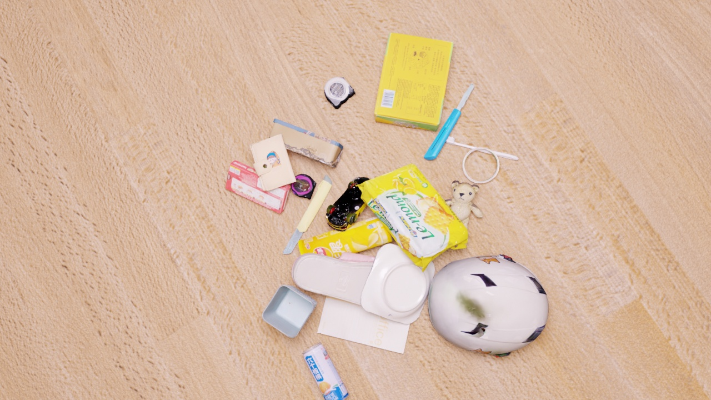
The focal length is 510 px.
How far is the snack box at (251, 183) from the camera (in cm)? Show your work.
Endpoints: (227, 172), (286, 200)
Physical size ≈ 15.6 cm
Size in pixels = √((286 − 227)² + (200 − 172)²) = 65 px
Distance from the camera = focal length × physical size / size in pixels = 510 × 15.6 / 65 = 122.4 cm
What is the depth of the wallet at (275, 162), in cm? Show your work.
Endpoints: (264, 139), (280, 187)
Physical size ≈ 11.5 cm
Size in pixels = √((280 − 264)² + (187 − 139)²) = 51 px
Distance from the camera = focal length × physical size / size in pixels = 510 × 11.5 / 51 = 115.0 cm
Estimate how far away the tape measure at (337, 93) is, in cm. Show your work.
Endpoints: (328, 80), (346, 101)
Physical size ≈ 6.8 cm
Size in pixels = √((346 − 328)² + (101 − 80)²) = 28 px
Distance from the camera = focal length × physical size / size in pixels = 510 × 6.8 / 28 = 123.9 cm
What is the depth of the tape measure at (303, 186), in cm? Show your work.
Endpoints: (307, 174), (299, 196)
Physical size ≈ 5.6 cm
Size in pixels = √((307 − 299)² + (196 − 174)²) = 23 px
Distance from the camera = focal length × physical size / size in pixels = 510 × 5.6 / 23 = 124.2 cm
